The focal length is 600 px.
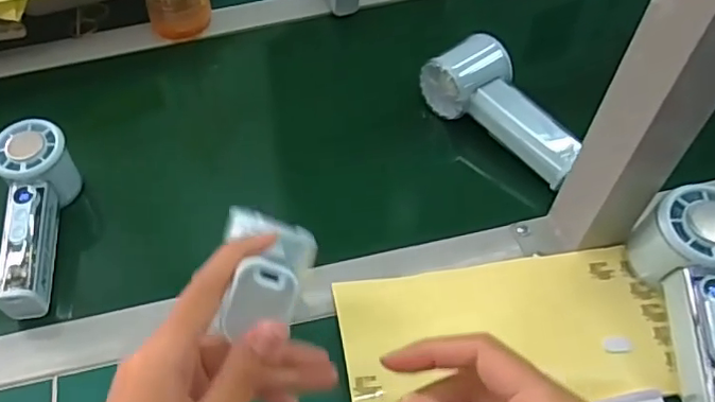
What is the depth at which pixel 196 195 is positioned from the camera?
82.3 centimetres

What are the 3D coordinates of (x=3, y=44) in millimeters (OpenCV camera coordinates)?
(-389, -173, 609)

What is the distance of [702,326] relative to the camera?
389 mm

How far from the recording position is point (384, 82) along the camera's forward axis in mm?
955

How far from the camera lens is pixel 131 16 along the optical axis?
0.629 meters

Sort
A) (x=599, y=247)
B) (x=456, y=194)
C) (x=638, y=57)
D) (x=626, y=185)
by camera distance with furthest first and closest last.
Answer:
(x=456, y=194) → (x=599, y=247) → (x=626, y=185) → (x=638, y=57)

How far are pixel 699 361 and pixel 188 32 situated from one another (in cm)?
50.4

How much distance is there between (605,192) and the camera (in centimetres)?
41.3

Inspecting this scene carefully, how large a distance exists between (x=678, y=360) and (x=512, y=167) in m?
0.187

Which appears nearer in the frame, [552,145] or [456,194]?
[552,145]

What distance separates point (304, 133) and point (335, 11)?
481 mm

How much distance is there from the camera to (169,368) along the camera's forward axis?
243 millimetres

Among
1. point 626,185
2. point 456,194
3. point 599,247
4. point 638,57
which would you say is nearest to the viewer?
point 638,57

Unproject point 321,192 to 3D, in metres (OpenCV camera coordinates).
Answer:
(-0.070, -0.016, 1.101)

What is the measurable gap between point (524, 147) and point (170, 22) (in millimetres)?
358

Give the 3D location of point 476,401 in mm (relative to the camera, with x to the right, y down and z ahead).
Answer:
(52, 91, 285)

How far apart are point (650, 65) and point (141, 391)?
30.7 cm

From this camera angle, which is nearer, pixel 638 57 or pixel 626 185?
pixel 638 57

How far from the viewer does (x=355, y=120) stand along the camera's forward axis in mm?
1018

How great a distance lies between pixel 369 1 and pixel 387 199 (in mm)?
410

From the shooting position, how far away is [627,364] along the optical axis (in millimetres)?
426

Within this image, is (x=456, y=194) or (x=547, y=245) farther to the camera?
(x=456, y=194)

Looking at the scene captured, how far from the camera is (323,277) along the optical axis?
43.1 centimetres
